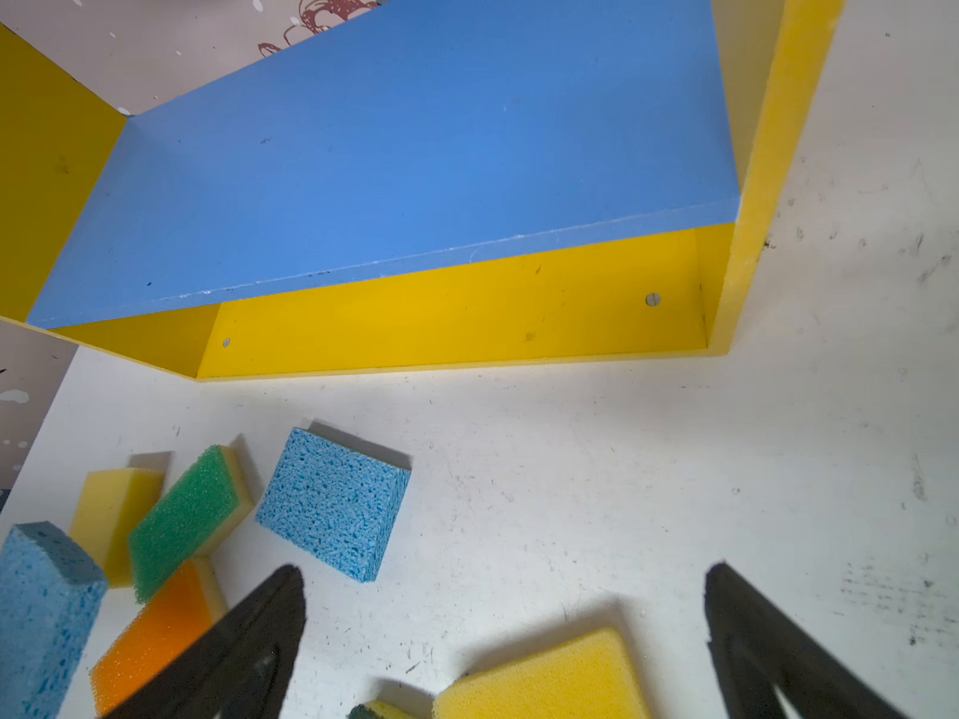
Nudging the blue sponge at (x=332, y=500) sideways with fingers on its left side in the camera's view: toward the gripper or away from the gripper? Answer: toward the gripper
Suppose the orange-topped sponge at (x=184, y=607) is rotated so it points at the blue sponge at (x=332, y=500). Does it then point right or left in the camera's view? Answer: right
